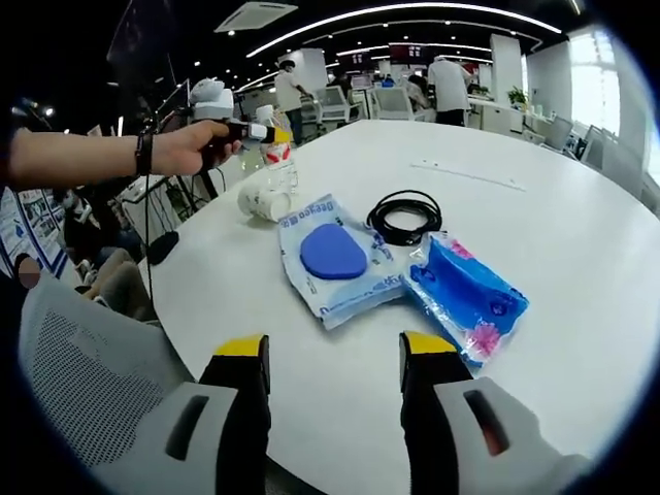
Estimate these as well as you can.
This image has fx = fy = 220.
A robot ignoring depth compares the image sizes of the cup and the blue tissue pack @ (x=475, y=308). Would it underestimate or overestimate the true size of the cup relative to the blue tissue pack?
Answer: underestimate
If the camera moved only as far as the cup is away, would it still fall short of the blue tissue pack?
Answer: no
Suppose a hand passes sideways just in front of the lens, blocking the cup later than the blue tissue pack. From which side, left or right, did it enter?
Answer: right
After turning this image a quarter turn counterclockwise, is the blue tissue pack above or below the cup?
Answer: above
